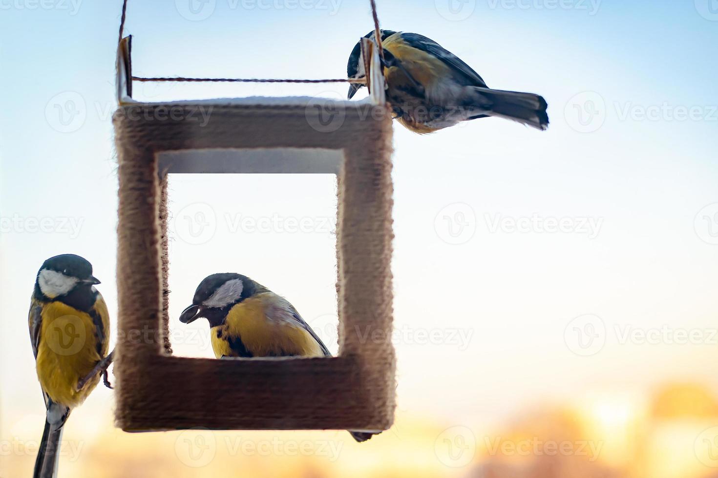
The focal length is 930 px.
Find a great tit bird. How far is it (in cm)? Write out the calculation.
Location: (440, 86)
Edge pixels: (349, 56), (548, 123)
Size in the image = sqrt((548 - 349)^2 + (123 - 56)^2) = 210 px
True size: about 12.5 cm
Depth = focal length * true size / size in the image = 930 * 12.5 / 210 = 55.4 cm
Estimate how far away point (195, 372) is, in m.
0.436
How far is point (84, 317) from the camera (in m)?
0.605
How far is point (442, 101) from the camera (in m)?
0.555
